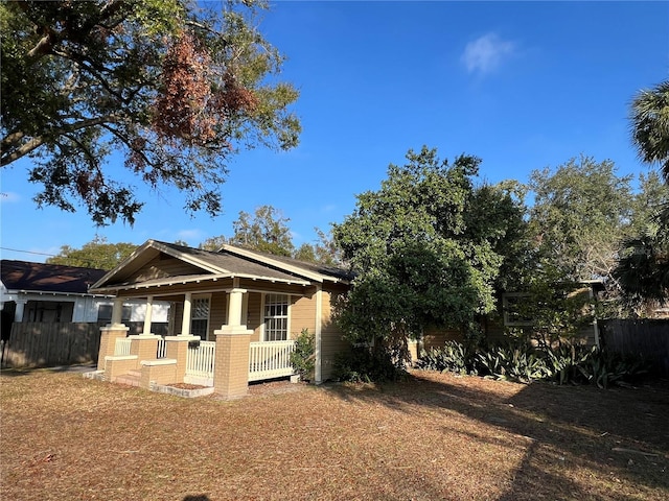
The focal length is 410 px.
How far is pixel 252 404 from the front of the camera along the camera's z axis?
8.84m

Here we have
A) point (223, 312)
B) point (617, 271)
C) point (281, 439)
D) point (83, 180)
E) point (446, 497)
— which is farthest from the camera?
point (223, 312)

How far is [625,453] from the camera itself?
5.95 meters

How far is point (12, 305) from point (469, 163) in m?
18.9

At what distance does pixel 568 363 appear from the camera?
40.8 feet

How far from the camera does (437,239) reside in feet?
39.1

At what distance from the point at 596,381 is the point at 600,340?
3.39m

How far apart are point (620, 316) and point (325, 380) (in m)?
18.7

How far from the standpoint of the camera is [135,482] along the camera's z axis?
4652 millimetres

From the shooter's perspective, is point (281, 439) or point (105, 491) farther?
point (281, 439)

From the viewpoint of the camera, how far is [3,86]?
5.62 m

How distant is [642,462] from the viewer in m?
5.53

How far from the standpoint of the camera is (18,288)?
54.3ft

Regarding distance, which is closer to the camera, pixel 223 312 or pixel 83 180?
pixel 83 180

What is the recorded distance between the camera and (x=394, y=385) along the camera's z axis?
38.5ft

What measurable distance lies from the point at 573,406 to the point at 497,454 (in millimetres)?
4683

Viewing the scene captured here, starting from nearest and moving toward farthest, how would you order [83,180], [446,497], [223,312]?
[446,497]
[83,180]
[223,312]

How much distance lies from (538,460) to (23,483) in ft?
20.7

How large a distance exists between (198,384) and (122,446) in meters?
5.04

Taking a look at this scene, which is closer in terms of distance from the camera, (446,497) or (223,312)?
(446,497)

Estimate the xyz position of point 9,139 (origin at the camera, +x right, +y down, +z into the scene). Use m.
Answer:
(-5.68, -1.95, 7.19)

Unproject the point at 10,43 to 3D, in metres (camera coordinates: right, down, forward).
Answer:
(-4.28, -2.75, 5.43)

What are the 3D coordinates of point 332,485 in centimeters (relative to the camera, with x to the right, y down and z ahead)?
(-2, 266, 464)
